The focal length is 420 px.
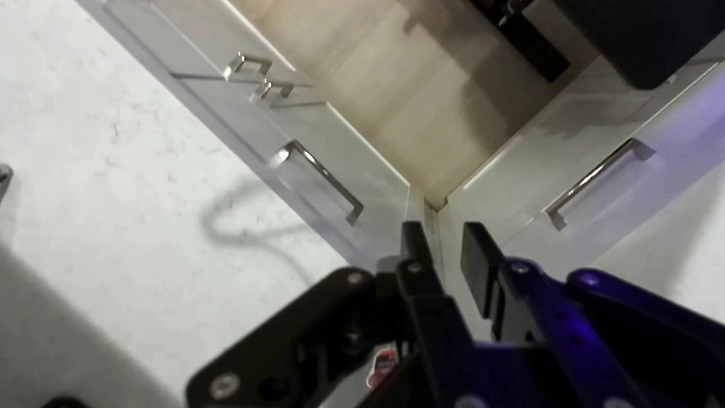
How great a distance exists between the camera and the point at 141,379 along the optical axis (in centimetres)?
52.1

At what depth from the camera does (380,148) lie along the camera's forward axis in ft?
4.438

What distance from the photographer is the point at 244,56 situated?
70.9cm

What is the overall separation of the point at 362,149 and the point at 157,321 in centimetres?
70.3

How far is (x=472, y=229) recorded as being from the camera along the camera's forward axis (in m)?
0.159

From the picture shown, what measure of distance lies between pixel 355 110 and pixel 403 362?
129.3 cm

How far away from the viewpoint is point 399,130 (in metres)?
1.334

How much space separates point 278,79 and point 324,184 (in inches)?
17.01

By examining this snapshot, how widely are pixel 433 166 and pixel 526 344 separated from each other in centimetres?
126.5

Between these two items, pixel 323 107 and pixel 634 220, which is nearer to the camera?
pixel 634 220

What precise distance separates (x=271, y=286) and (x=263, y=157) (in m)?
0.160

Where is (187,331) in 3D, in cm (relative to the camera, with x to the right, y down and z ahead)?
(-21.1, 14.9, 49.1)

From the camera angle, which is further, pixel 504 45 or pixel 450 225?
pixel 504 45

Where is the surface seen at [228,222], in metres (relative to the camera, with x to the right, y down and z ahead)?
(-0.145, 0.018, 0.440)

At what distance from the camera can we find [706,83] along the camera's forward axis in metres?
0.559

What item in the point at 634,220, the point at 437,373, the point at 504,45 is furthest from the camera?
the point at 504,45

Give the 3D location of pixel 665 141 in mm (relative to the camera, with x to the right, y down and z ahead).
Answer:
(378, -80, 526)

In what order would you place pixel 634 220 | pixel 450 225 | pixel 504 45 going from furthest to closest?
pixel 504 45 → pixel 450 225 → pixel 634 220

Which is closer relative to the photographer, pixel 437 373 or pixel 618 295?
pixel 437 373

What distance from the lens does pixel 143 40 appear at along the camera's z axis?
47.6 centimetres

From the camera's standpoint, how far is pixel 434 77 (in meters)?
1.285

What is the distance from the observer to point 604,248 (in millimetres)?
448

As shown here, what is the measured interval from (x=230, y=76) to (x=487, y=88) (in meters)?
0.861
